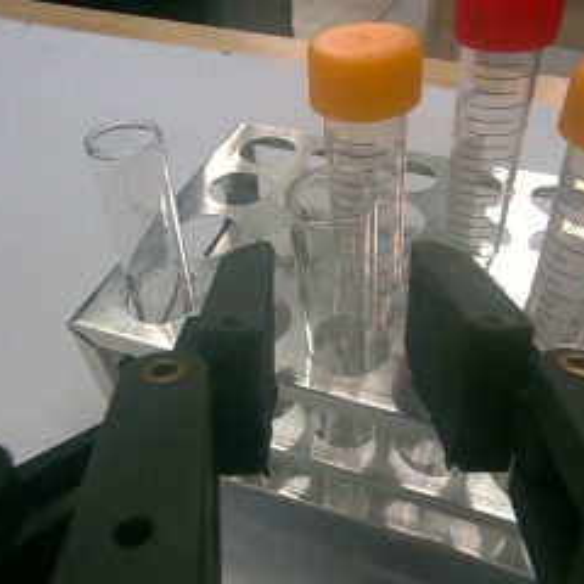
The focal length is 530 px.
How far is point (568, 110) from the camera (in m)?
0.090
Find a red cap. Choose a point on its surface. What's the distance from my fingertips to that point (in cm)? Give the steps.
Where the fingertips would meet: pixel (345, 322), depth ≈ 11.2 cm
Red cap: pixel (500, 25), depth ≈ 10.0 cm
Ahead = object depth - fingertip depth = 10.0 - 11.2 = -1.2 cm
Right of the fingertips ≈ 2.9 cm
Down from the fingertips ≈ -5.7 cm
Total distance = √(ahead² + right² + down²) = √((-1.2)² + 2.9² + (-5.7)²) = 6.5 cm
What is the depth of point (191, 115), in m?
0.347
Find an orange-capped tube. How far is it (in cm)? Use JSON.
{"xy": [363, 54], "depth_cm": 8.8}
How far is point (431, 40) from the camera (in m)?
1.468
